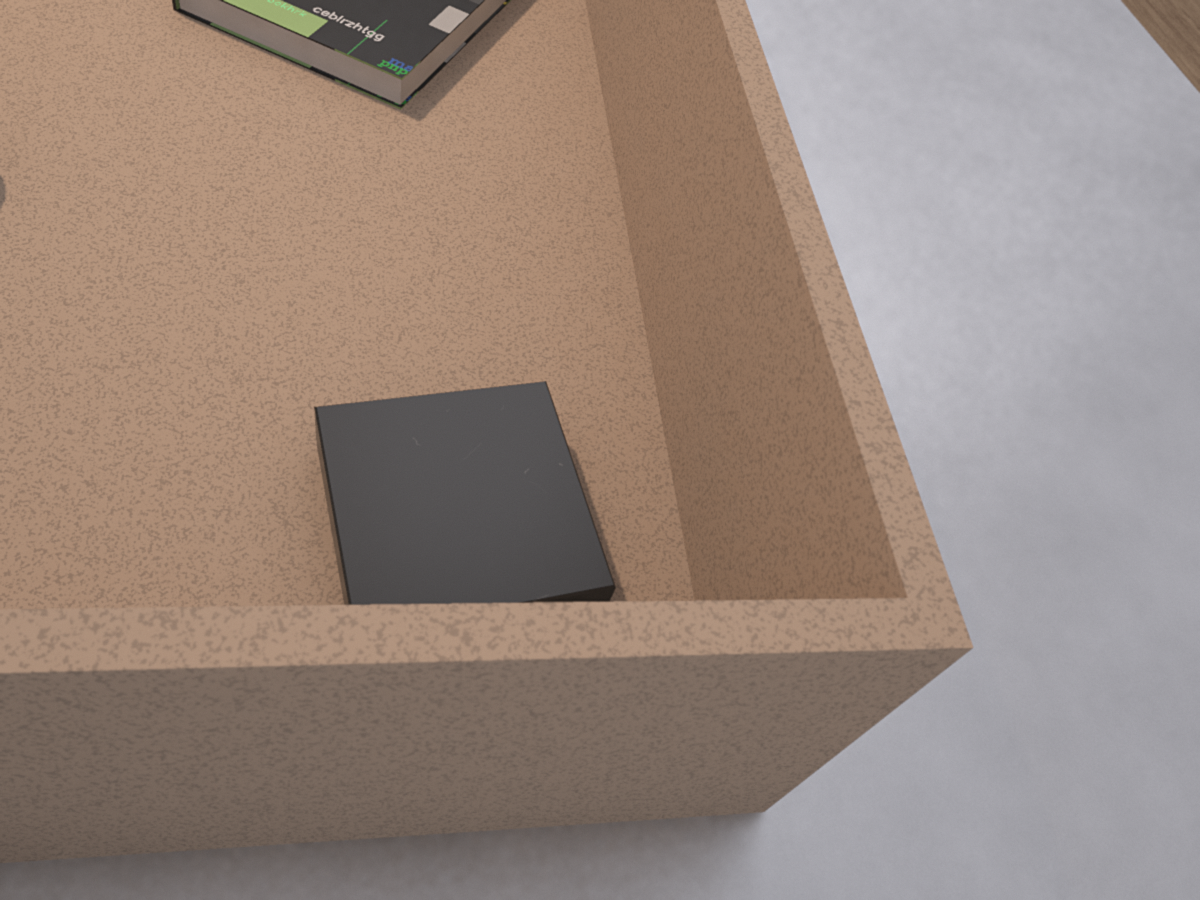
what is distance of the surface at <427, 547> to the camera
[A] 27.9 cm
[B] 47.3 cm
A

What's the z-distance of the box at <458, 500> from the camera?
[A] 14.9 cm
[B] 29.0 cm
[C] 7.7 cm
B

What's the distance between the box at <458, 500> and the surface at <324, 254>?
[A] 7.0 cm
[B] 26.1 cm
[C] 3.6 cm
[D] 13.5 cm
D

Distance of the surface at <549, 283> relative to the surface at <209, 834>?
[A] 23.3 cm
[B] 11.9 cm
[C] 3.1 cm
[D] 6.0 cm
A

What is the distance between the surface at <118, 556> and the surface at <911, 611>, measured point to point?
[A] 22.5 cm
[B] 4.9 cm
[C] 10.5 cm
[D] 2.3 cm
A

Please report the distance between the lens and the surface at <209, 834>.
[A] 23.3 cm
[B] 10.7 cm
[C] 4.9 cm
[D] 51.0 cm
A

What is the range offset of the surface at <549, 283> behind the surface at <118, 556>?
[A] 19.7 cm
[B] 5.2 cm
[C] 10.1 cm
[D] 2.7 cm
C

